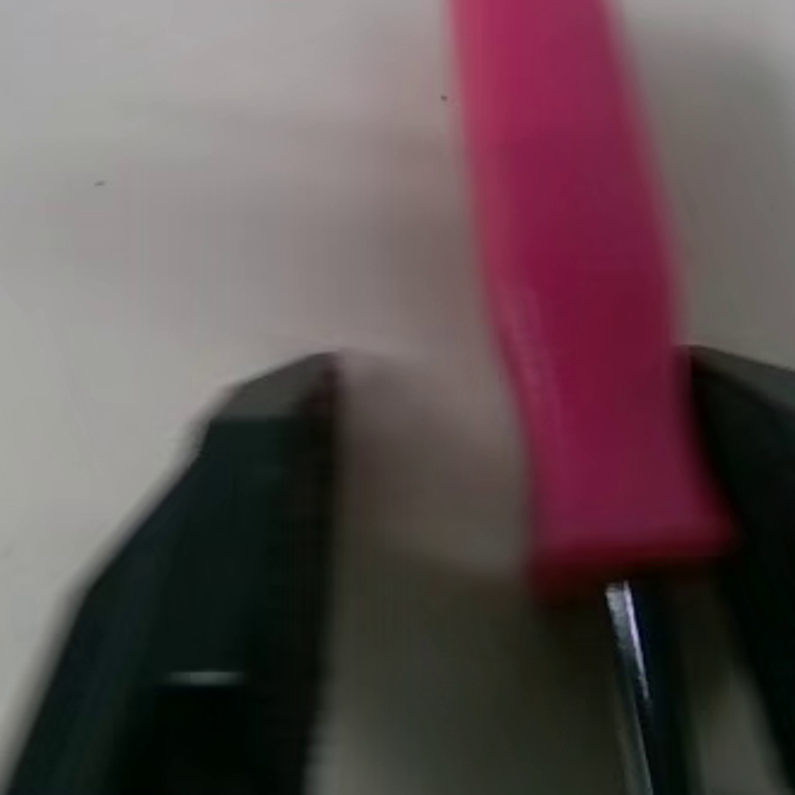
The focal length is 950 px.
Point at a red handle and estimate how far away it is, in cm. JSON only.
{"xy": [569, 225], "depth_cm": 9.5}
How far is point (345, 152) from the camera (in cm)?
11.2
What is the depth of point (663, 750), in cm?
7.9
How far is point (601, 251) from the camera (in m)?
0.10
